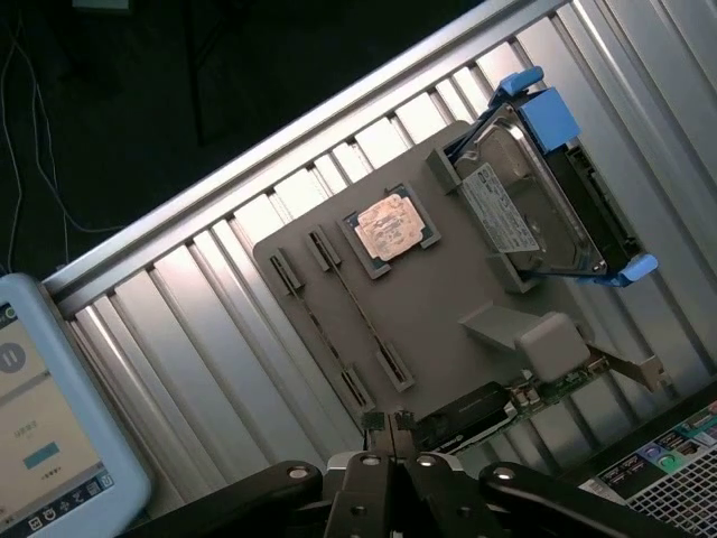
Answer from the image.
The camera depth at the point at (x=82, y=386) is 337 millimetres.
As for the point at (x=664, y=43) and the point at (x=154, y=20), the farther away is the point at (x=154, y=20).
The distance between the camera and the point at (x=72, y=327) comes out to 370 millimetres.
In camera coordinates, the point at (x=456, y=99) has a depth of 367 millimetres.
